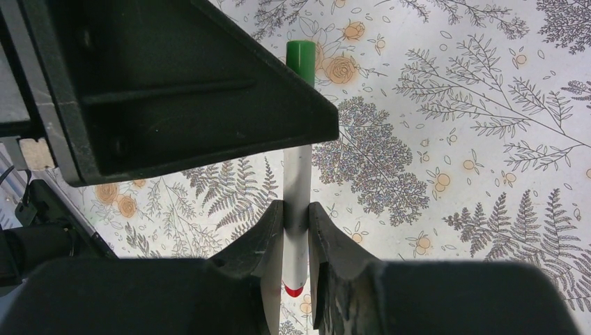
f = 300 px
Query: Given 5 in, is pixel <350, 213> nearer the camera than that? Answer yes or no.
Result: No
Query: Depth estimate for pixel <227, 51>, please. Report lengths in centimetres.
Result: 9.5 cm
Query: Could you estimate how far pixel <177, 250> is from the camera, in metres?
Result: 0.357 m
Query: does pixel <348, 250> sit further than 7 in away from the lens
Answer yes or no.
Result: No
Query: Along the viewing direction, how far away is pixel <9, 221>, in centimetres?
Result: 44.5 cm
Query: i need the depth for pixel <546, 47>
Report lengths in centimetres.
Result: 24.5 cm
